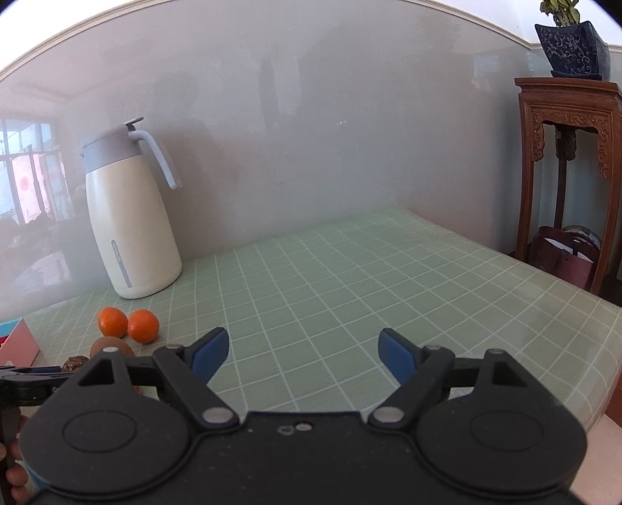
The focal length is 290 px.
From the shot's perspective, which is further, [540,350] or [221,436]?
[540,350]

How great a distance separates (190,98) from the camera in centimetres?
42.5

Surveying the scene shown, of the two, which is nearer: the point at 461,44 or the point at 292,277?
the point at 292,277

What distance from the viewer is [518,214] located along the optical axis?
79.3 cm

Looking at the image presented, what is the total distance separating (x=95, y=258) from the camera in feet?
1.51

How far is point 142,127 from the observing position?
415 mm

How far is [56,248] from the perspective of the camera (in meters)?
0.42

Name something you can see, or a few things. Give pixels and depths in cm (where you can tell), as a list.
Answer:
- oranges (132, 326): 27.7 cm
- green checked table (388, 272): 36.0 cm
- kiwi (110, 342)
- wooden stand (563, 174)
- dark fruit (76, 363)

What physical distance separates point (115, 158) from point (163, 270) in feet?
0.61

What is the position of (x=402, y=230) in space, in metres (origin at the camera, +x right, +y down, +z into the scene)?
(0.169, -0.059, 0.482)

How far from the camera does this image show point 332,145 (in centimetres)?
53.5

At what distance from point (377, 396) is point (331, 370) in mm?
48

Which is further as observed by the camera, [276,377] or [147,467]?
[276,377]

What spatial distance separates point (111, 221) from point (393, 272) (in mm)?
396

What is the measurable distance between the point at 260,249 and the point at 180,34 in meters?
0.44

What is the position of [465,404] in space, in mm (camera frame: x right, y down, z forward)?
(38, 33, 55)

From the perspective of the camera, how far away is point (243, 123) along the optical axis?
1.547ft

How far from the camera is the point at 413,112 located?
22.04 inches
